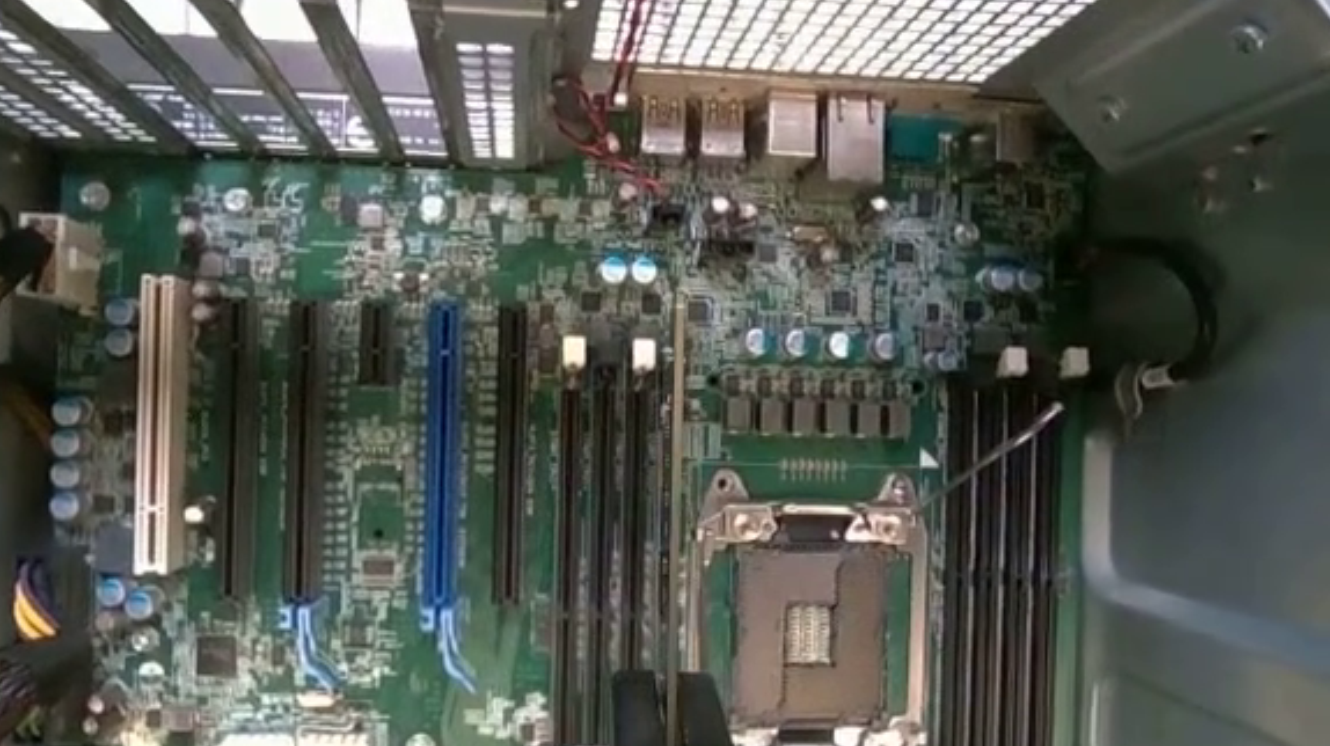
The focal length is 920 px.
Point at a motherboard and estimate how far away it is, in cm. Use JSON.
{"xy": [427, 450], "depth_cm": 27.3}
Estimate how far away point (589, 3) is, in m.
0.210
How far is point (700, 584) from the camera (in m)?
0.285
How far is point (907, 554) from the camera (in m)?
0.292
